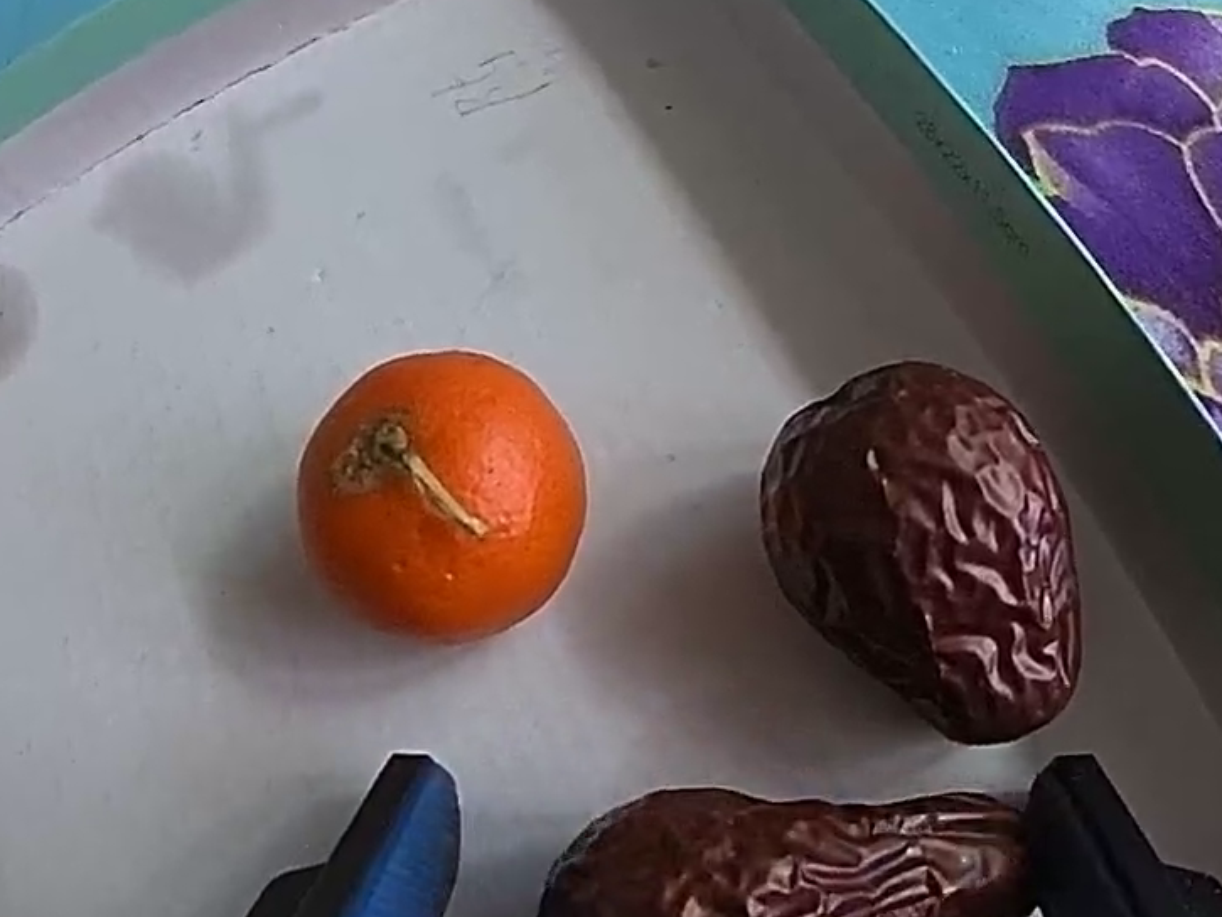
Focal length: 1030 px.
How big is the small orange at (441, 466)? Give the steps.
Physical span ≈ 3.4 cm
Opposite edges: (441, 351), (441, 639)
Apparent span = 639 − 351 = 288 px
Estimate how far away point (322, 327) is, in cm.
15.5
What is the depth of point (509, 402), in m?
0.12
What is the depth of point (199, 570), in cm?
14.1
